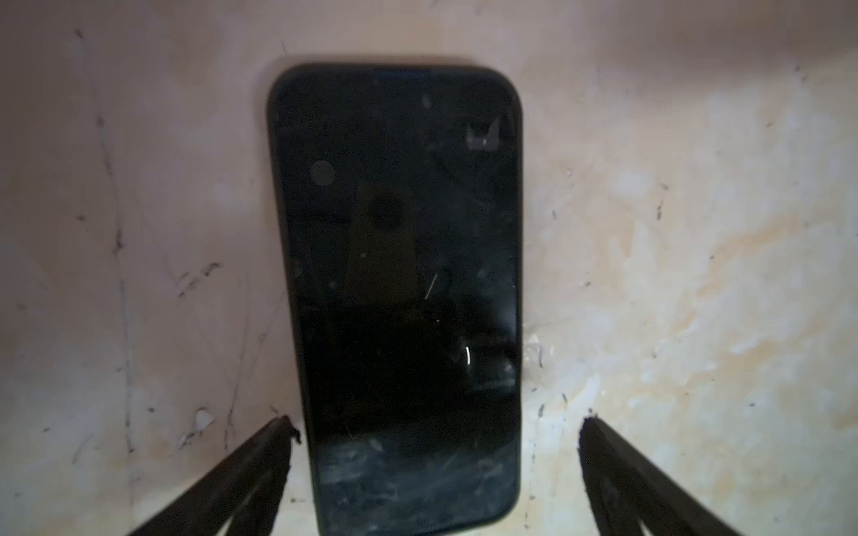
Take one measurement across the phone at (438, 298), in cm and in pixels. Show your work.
Physical size ≈ 7.7 cm
Endpoints: (290, 300), (521, 297)
Apparent size = √((521 − 290)² + (300 − 297)²) = 231 px
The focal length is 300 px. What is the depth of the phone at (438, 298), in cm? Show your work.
Depth = focal length × physical size / apparent size = 300 × 7.7 / 231 = 10.0 cm
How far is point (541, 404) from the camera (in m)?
0.120
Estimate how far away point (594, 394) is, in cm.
12.3
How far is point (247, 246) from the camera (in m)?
0.095
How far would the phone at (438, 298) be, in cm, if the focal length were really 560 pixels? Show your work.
Depth = focal length × physical size / apparent size = 560 × 7.7 / 231 = 18.7 cm
